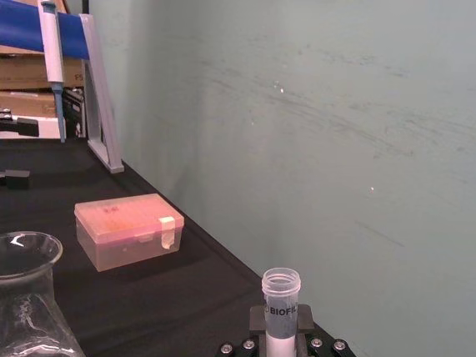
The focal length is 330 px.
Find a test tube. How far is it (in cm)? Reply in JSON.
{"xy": [282, 345], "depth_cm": 14.5}
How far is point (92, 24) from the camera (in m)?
0.570
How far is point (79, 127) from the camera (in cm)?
151.8
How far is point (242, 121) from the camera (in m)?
0.931
